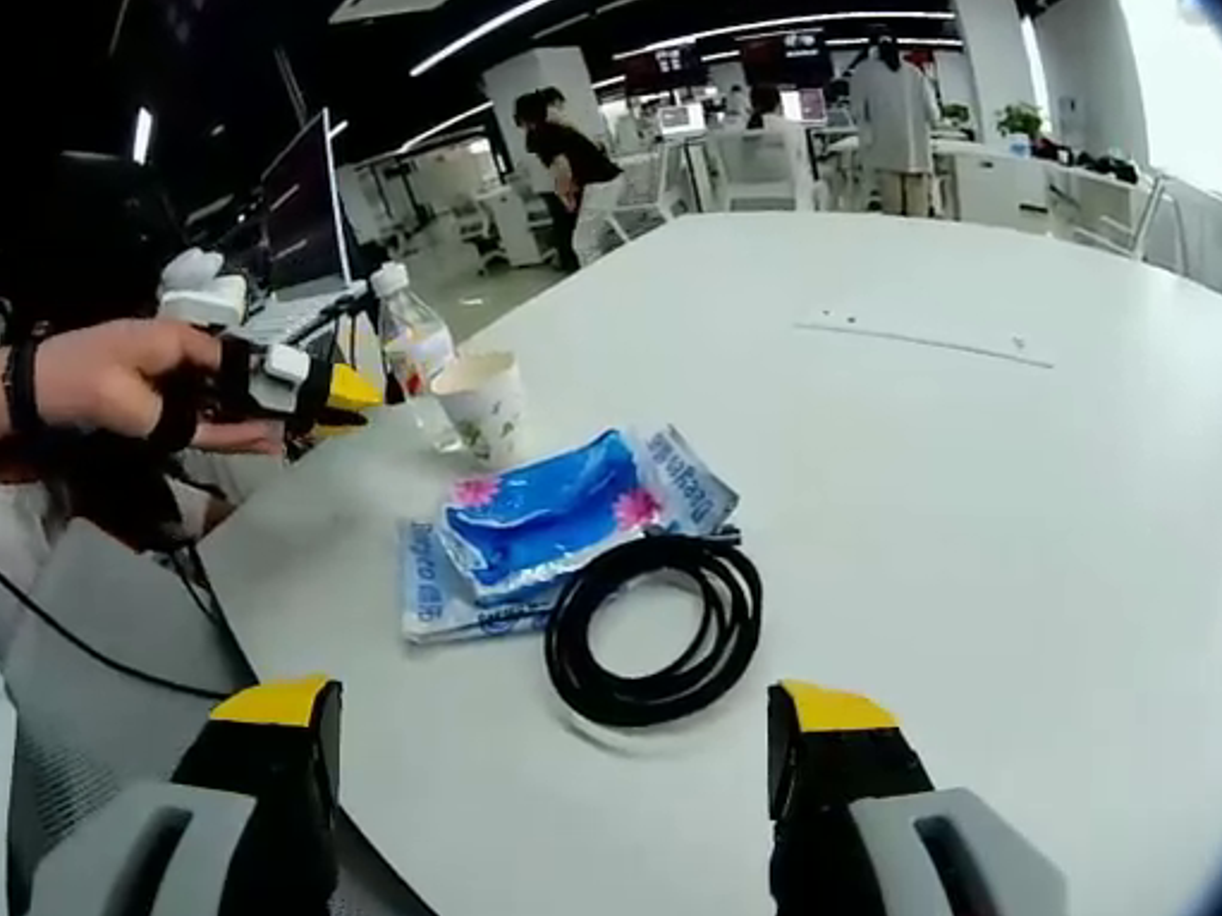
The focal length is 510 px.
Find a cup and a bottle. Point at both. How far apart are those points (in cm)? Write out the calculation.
Cup: at (472, 395), depth ≈ 37.6 cm
Bottle: at (412, 336), depth ≈ 40.7 cm
Gap in the image plane ≈ 7.8 cm
Depth gap = 40.7 − 37.6 = 3.1 cm
Distance = √(gap in the image plane² + depth gap²) = √(7.8² + 3.1²) = 8.4 cm
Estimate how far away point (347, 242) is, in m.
0.57
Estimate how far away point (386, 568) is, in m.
0.36
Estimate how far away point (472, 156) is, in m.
4.55
